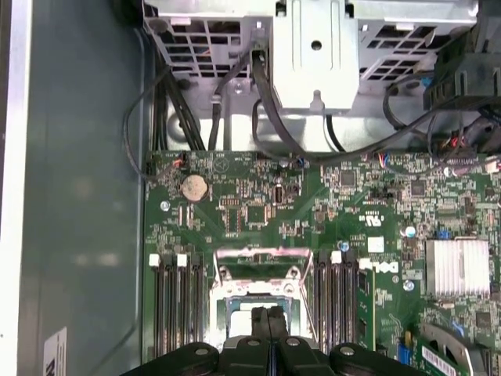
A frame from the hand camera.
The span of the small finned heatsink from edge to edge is 2 inches.
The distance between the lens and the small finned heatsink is 9 inches.
